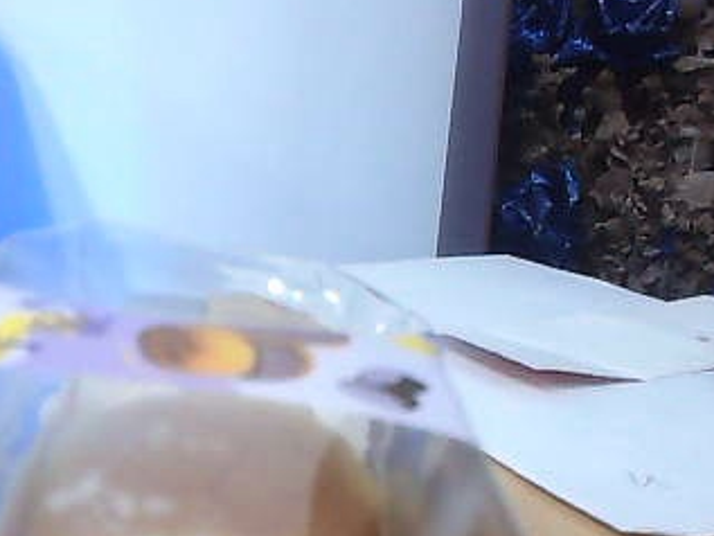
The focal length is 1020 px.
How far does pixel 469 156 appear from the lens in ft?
1.653

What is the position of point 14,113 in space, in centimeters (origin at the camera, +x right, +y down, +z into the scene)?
(-21.2, -9.6, 62.7)

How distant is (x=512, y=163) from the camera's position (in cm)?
50.4

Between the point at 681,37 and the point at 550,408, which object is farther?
the point at 681,37

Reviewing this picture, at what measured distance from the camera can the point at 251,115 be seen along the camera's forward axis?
628mm

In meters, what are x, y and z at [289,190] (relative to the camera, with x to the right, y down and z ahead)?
(-0.042, -0.048, 0.639)

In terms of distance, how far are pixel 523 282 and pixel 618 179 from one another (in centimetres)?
13.7

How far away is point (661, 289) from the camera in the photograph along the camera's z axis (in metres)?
0.507

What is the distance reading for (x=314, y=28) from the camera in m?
0.617

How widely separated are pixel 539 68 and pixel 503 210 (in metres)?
0.070

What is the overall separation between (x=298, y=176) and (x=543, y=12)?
0.189 metres

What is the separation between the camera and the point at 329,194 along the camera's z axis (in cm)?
63.9

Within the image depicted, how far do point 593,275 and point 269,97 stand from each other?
230 mm

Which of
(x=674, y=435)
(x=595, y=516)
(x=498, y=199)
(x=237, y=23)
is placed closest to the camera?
(x=595, y=516)

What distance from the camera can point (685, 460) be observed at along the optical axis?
25.0 cm

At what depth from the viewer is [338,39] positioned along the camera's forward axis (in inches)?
24.35

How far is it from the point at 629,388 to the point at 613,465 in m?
0.056

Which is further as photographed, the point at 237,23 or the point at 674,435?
the point at 237,23

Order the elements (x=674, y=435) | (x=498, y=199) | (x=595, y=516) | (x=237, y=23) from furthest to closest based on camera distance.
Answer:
(x=237, y=23) → (x=498, y=199) → (x=674, y=435) → (x=595, y=516)

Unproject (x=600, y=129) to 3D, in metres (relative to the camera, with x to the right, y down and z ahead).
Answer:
(0.115, -0.065, 0.514)

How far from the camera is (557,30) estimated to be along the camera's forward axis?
1.674ft

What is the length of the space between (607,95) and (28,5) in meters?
0.337
